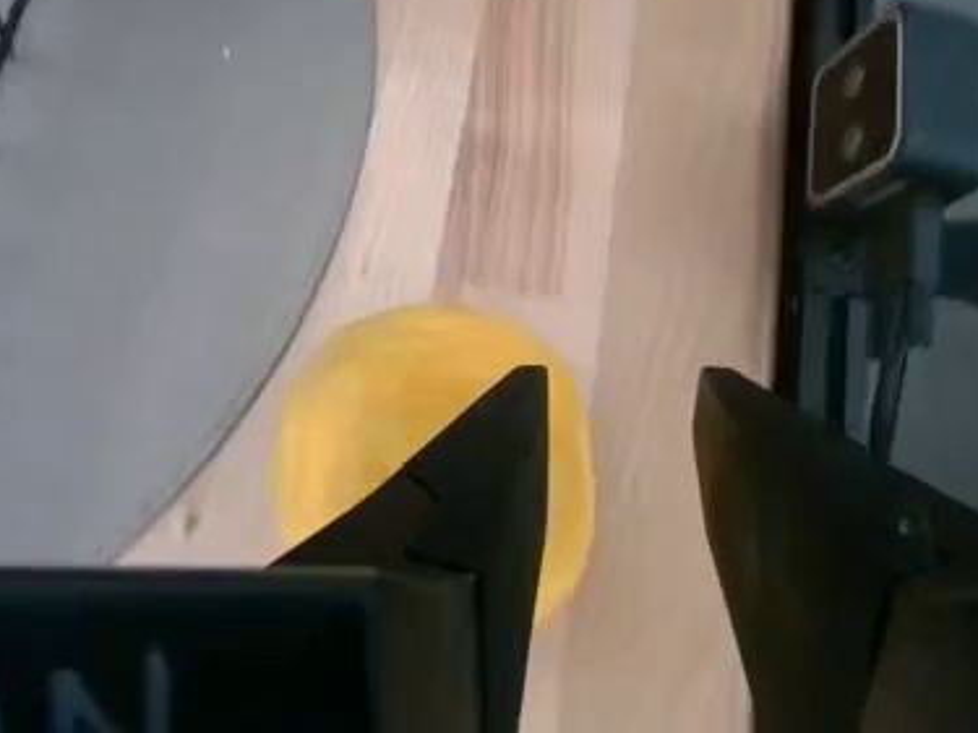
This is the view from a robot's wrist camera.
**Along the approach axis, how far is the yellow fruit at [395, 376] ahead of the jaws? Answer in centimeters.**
The yellow fruit at [395, 376] lies ahead of the gripper tips, along the gripper axis, by 6.2 cm.

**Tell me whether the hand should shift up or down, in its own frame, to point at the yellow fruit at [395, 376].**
In the gripper frame, pointing straight at the yellow fruit at [395, 376] requires the gripper to move down.

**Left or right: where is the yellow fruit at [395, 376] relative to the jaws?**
Relative to the gripper, the yellow fruit at [395, 376] is on the left.

